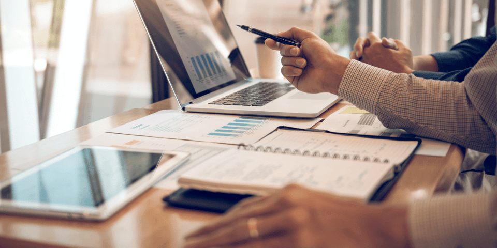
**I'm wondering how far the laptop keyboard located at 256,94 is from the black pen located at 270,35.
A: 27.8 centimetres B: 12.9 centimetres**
B: 12.9 centimetres

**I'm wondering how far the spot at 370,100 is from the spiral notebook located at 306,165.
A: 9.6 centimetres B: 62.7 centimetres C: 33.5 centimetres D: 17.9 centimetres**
D: 17.9 centimetres

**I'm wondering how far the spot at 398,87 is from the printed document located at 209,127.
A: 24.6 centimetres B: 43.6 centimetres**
A: 24.6 centimetres

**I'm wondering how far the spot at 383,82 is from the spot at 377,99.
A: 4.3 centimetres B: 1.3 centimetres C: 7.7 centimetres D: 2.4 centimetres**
D: 2.4 centimetres

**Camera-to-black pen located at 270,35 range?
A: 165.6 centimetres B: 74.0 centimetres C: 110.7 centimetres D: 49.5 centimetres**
B: 74.0 centimetres

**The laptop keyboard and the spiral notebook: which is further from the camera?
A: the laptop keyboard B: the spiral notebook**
A: the laptop keyboard

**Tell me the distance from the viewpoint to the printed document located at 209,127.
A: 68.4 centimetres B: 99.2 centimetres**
A: 68.4 centimetres

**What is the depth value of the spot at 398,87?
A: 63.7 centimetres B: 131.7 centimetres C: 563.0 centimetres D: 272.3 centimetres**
A: 63.7 centimetres

